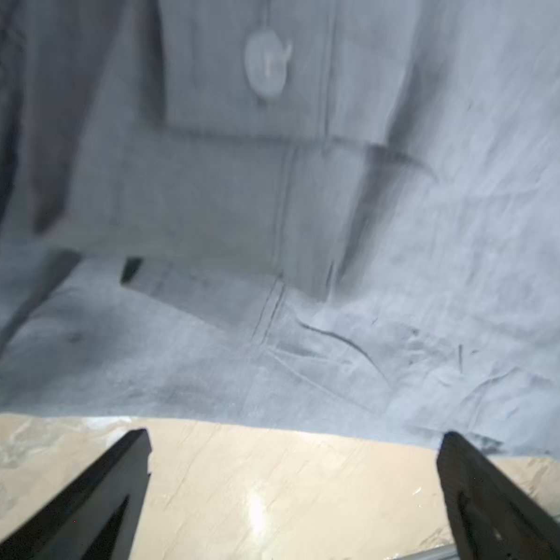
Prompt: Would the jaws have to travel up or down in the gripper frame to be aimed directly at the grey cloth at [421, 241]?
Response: up

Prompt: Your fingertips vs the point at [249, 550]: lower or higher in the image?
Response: higher

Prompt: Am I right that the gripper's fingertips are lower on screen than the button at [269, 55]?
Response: yes

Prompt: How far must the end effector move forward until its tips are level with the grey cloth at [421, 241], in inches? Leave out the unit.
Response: 2.8

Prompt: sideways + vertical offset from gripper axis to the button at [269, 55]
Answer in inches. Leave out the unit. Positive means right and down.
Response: (-0.2, -4.0)

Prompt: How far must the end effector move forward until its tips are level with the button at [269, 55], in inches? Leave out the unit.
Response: 2.2

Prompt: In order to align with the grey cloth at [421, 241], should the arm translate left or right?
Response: right

